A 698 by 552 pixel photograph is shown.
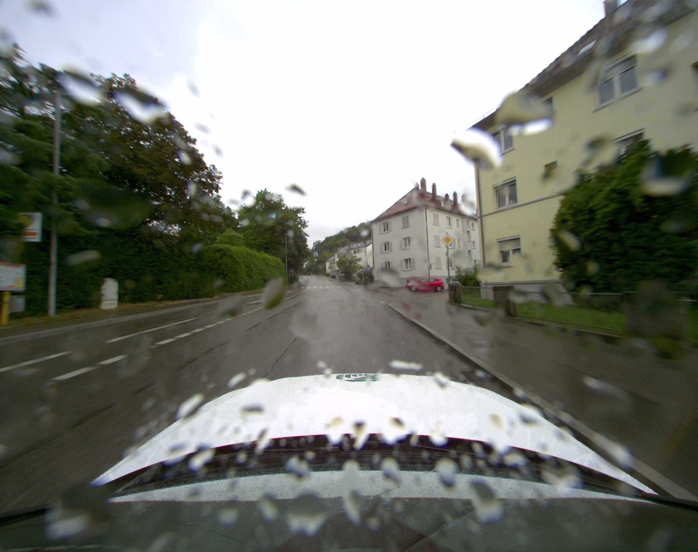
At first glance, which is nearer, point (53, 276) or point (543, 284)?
point (53, 276)

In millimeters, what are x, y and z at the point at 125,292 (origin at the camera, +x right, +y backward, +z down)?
(-10713, -12230, 838)

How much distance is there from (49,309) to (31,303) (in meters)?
0.51

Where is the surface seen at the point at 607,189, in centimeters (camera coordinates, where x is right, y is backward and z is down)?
(613, -630, -202)

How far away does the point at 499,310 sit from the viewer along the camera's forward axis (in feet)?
26.2

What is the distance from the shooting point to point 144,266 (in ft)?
42.9

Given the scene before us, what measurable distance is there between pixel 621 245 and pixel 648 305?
123 inches

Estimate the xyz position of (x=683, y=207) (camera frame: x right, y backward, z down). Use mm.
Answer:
(7136, -5647, -1436)

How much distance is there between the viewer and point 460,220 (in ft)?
120

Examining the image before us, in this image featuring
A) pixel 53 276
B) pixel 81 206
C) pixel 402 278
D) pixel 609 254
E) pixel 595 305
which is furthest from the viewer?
pixel 402 278

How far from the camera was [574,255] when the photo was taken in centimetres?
740

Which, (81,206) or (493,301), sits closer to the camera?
(493,301)

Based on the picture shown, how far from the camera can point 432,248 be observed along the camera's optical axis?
32.2 meters

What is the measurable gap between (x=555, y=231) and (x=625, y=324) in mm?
4210

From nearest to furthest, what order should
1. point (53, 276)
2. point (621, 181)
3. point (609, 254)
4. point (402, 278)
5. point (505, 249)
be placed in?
point (621, 181)
point (609, 254)
point (53, 276)
point (505, 249)
point (402, 278)

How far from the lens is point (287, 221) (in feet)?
132

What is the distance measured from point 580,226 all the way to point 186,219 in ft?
57.5

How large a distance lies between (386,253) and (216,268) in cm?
2296

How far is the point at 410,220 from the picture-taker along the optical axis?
109ft

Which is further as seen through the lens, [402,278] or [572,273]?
[402,278]

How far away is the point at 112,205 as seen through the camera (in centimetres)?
1050

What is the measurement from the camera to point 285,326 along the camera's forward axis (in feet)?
26.6

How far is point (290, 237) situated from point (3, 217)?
35804 millimetres
